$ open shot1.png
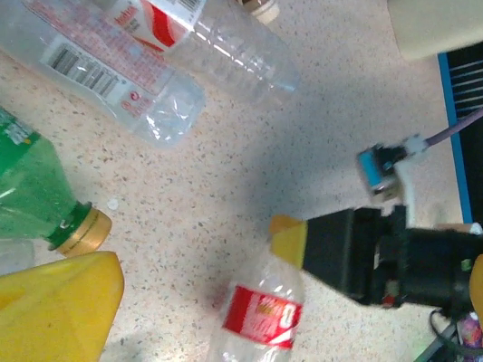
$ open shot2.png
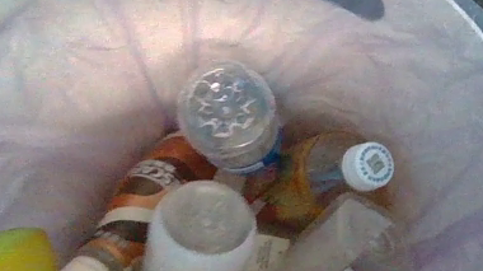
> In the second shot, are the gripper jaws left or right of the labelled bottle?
left
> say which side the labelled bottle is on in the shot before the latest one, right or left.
left
